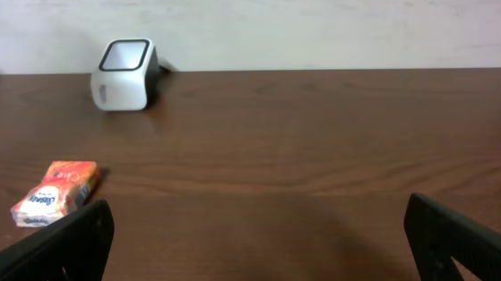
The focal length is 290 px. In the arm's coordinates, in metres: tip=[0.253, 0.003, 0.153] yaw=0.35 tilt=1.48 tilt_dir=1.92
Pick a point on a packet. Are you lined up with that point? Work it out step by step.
Packet: pixel (56, 193)
Where the gripper would land if it went straight down: below the image
Gap right in the image ≈ -0.196 m
Gap up in the image ≈ 0.142 m
Image right, in the arm's axes = (cos(yaw), sin(yaw)) = (cos(0.35), sin(0.35)) = (0.939, 0.343)
Image up, in the arm's axes = (-sin(yaw), cos(yaw)) = (-0.343, 0.939)
Move = gap right × image right + gap up × image up = -0.196 × (0.939, 0.343) + 0.142 × (-0.343, 0.939) = (-0.233, 0.066) m
New position = tip + move = (0.253, 0.003) + (-0.233, 0.066) = (0.020, 0.069) m
Distance to move = √((-0.233)² + 0.066²) = 0.242 m
Lined up (within 0.02 m)? 0.242 ≥ 0.02, so no
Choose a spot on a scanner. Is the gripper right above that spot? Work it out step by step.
Scanner: pixel (124, 75)
Where the gripper would land if it went straight down: below the image
Gap right in the image ≈ -0.206 m
Gap up in the image ≈ 0.362 m
Image right, in the arm's axes = (cos(yaw), sin(yaw)) = (cos(0.35), sin(0.35)) = (0.939, 0.343)
Image up, in the arm's axes = (-sin(yaw), cos(yaw)) = (-0.343, 0.939)
Move = gap right × image right + gap up × image up = -0.206 × (0.939, 0.343) + 0.362 × (-0.343, 0.939) = (-0.318, 0.269) m
New position = tip + move = (0.253, 0.003) + (-0.318, 0.269) = (-0.065, 0.272) m
Distance to move = √((-0.318)² + 0.269²) = 0.417 m
Lined up (within 0.02 m)? 0.417 ≥ 0.02, so no
